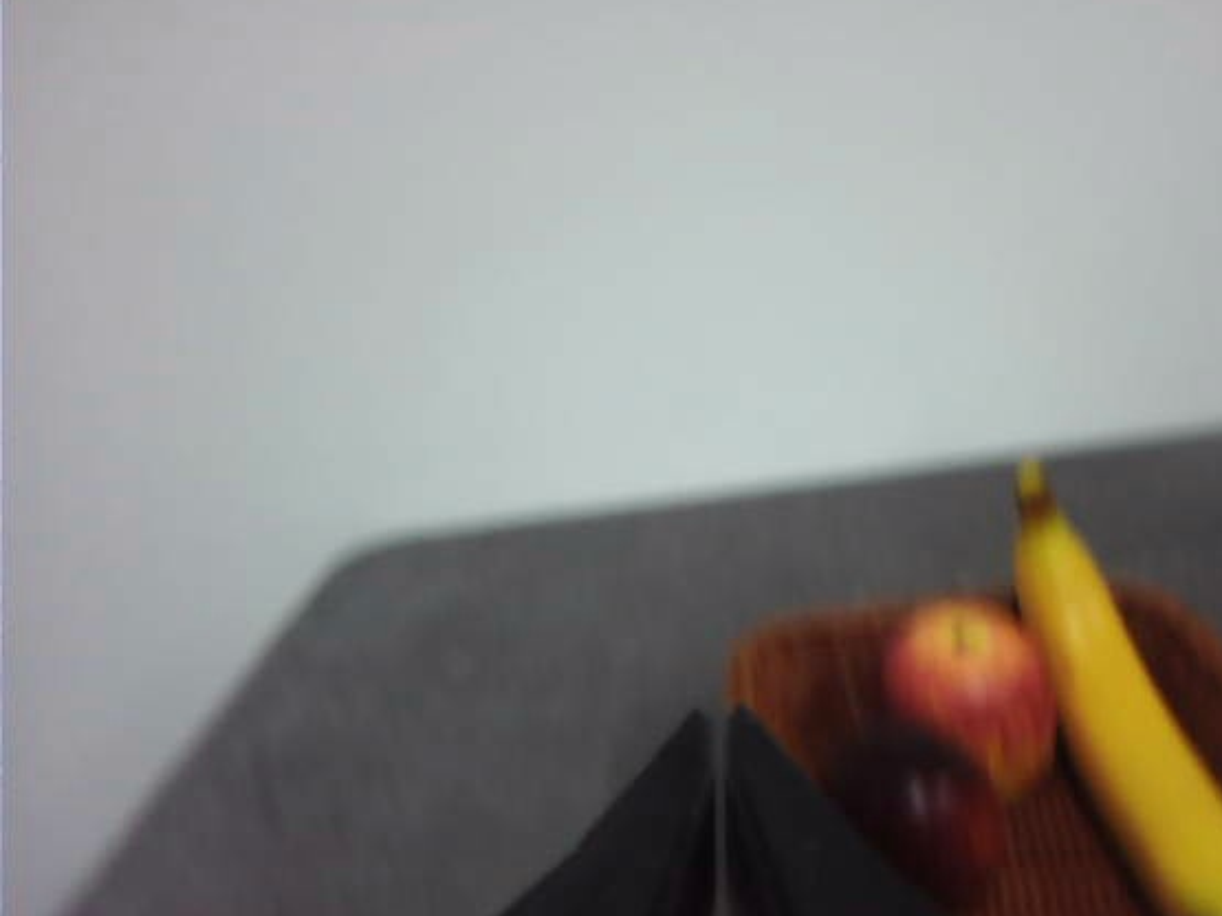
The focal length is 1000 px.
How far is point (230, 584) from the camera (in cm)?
76.0
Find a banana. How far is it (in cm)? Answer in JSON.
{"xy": [1181, 833], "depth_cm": 32.6}
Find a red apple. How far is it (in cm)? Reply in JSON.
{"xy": [965, 672], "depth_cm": 37.5}
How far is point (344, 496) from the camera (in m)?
0.741
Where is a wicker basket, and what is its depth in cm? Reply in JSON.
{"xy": [1064, 914], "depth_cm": 34.6}
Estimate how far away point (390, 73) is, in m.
0.634
